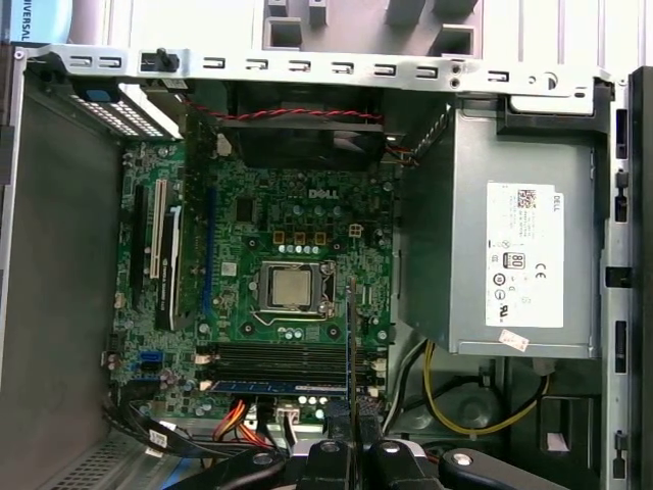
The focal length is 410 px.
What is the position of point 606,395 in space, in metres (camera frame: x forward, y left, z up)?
(0.207, -0.146, -0.075)

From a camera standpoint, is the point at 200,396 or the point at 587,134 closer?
the point at 587,134

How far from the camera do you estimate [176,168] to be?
361mm

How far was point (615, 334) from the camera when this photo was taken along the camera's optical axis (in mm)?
208

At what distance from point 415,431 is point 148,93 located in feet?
1.114

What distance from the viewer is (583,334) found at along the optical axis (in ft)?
0.711

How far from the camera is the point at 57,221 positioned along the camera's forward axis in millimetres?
281

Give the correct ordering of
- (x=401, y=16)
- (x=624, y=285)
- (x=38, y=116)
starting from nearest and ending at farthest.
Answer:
(x=624, y=285)
(x=38, y=116)
(x=401, y=16)

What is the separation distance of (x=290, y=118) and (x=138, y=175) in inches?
8.07

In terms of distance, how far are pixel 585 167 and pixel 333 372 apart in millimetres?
240

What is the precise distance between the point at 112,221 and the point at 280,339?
0.179 metres

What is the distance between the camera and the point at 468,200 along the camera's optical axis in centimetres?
22.1

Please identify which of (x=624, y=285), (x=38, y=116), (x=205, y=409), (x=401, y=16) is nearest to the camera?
(x=624, y=285)

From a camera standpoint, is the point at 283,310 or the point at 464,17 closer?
the point at 283,310

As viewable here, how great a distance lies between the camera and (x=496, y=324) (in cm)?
21.7

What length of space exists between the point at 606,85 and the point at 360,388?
10.51 inches

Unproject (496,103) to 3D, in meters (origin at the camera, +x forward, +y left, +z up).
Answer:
(0.220, -0.094, 0.080)

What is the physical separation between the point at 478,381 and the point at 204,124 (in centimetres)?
32.3

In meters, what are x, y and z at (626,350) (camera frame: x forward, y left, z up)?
(0.207, -0.157, -0.053)

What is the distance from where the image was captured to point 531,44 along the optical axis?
39.0 centimetres

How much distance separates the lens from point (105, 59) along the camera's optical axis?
0.677ft

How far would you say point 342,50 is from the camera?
37.9cm

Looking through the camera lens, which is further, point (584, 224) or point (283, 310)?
point (283, 310)
